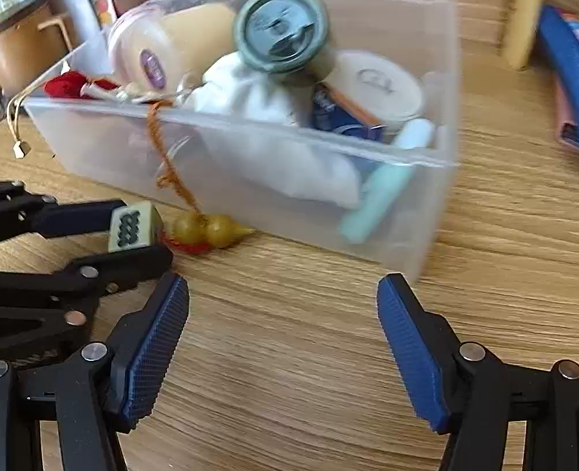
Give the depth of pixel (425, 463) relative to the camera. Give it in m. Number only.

0.114

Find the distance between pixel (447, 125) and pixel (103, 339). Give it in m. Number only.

0.177

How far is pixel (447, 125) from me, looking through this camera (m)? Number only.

0.108

